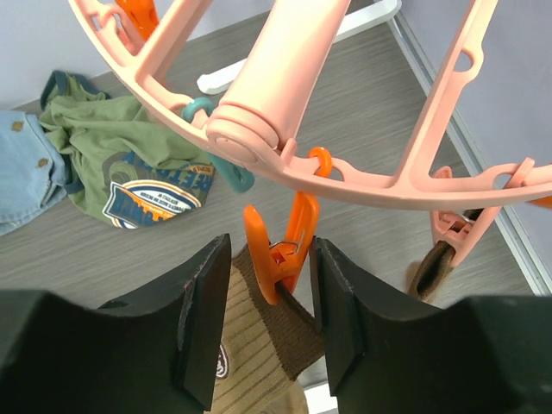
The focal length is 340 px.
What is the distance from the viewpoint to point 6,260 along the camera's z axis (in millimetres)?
561

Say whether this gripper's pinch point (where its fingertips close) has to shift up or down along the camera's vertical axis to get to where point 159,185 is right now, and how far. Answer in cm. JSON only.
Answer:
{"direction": "up", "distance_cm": 4.9}

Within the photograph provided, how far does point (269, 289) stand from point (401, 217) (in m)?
0.391

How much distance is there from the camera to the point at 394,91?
1.810ft

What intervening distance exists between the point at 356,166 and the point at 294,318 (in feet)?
1.322

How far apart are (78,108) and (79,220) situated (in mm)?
184

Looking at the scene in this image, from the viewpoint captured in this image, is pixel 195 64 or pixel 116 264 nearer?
pixel 116 264

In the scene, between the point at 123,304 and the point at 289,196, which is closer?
the point at 123,304

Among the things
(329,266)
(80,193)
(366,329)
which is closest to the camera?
(366,329)

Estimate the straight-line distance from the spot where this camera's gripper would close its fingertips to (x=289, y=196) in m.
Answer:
0.379

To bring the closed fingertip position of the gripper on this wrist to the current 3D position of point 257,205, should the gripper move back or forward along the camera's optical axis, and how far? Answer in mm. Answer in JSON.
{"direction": "forward", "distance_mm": 380}

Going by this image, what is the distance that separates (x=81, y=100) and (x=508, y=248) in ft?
2.414

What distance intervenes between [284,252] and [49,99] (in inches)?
26.88

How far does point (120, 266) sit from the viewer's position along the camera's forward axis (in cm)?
53.1

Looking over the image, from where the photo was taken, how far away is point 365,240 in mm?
492

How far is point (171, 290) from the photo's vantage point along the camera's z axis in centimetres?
8.7

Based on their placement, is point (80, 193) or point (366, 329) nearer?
point (366, 329)

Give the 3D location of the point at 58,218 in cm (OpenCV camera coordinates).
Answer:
(-37.3, 2.0, 57.0)

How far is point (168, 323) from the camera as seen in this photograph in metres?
0.068

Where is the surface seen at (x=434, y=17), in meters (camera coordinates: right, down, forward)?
(0.248, -0.299, 0.529)

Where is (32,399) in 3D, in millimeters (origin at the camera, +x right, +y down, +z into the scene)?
(-27, 21, 37)

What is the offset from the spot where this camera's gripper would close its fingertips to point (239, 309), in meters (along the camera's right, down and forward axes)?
(-0.017, 0.035, 0.024)

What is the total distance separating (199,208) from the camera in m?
0.541

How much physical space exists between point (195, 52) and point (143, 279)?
419mm

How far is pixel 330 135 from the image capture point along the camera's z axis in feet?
1.787

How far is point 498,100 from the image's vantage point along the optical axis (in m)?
0.451

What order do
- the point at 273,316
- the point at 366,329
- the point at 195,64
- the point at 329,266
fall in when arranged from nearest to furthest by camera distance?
1. the point at 366,329
2. the point at 329,266
3. the point at 273,316
4. the point at 195,64
